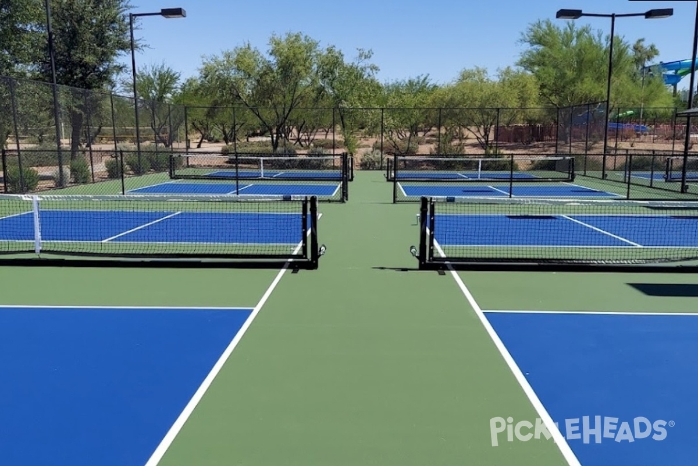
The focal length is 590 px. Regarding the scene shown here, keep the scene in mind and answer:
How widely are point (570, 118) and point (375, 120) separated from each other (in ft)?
34.2

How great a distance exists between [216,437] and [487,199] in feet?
20.5

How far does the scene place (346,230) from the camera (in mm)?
12344

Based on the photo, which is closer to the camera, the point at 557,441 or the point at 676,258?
the point at 557,441

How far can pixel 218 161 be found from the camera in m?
35.9

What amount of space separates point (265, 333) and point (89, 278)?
363cm

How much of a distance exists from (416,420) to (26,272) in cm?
687

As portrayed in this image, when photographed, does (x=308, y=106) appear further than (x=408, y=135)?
No

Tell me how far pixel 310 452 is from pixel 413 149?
36917 mm

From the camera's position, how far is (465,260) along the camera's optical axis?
905 centimetres

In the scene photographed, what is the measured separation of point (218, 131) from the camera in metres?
52.2

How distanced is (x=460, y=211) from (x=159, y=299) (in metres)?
9.52

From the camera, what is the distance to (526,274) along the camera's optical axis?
28.5ft

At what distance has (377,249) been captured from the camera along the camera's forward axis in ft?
34.3

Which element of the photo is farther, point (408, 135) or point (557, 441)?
point (408, 135)

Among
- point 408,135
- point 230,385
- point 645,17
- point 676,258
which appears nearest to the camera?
point 230,385

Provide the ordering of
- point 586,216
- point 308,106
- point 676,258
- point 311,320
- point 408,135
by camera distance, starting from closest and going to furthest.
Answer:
point 311,320, point 676,258, point 586,216, point 308,106, point 408,135

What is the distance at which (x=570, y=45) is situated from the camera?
4603 cm

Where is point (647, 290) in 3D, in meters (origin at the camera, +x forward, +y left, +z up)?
(7.92, -4.01, -0.77)

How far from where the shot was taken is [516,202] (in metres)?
9.23

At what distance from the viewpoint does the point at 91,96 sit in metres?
23.0

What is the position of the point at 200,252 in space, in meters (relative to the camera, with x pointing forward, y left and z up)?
(9.90, 2.49, -0.33)

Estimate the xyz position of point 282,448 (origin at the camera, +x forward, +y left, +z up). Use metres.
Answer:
(3.97, 0.45, -1.45)
